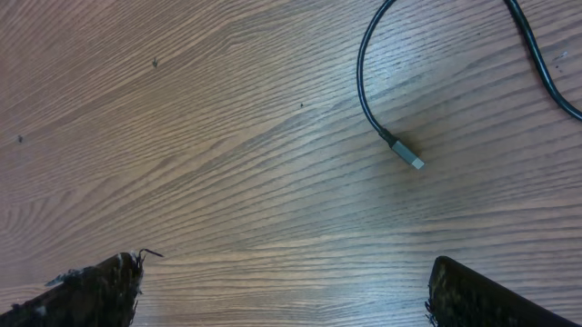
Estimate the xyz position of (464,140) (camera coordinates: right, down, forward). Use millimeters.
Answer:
(140, -17, 233)

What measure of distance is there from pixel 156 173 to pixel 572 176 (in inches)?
15.09

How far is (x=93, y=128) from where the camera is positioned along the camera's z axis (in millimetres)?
363

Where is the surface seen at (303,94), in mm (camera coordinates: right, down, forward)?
(14, -62, 268)

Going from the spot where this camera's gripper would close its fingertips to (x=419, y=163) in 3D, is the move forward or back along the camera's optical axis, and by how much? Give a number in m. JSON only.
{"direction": "forward", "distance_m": 0.140}

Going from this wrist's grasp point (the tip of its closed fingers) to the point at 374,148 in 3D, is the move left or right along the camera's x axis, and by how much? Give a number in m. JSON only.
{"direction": "right", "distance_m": 0.075}

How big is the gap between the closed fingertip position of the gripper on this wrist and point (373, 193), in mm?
186

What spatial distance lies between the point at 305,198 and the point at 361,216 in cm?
5.5

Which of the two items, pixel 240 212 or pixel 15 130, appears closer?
pixel 240 212

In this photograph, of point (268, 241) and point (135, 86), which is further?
point (135, 86)

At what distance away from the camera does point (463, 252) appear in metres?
0.249

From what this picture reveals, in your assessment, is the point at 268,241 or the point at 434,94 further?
the point at 268,241

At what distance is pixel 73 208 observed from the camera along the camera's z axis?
0.404 metres

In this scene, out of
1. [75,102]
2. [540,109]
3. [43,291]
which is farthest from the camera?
[43,291]

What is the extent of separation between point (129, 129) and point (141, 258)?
0.167 m

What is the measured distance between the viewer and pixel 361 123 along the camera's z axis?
10.09 inches

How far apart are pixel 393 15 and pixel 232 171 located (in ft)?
0.669

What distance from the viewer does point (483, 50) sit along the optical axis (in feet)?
0.713

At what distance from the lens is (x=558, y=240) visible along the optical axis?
0.224m

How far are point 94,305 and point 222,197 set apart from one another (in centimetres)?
24.8

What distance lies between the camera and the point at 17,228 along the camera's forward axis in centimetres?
45.6

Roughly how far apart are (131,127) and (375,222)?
0.947 ft

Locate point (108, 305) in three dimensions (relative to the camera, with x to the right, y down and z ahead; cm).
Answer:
(-4.8, 3.9, 7.8)

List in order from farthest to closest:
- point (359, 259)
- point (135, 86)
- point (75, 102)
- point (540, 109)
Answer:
point (75, 102)
point (135, 86)
point (359, 259)
point (540, 109)

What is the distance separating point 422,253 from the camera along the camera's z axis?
260mm

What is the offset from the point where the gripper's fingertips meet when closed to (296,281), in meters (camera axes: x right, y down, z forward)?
(0.008, 0.090, 0.213)

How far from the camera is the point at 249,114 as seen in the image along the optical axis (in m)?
0.290
